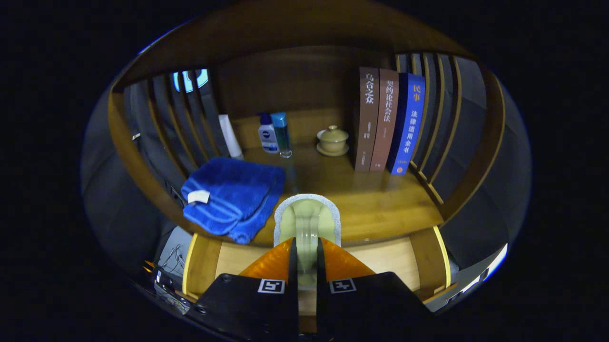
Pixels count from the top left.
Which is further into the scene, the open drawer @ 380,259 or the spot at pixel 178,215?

open drawer @ 380,259

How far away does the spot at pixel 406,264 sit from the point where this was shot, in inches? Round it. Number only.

10

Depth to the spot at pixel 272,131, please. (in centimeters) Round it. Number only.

39

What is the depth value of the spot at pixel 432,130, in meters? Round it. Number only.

0.22

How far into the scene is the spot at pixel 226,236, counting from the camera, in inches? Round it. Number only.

9

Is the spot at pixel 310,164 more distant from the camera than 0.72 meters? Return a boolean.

False

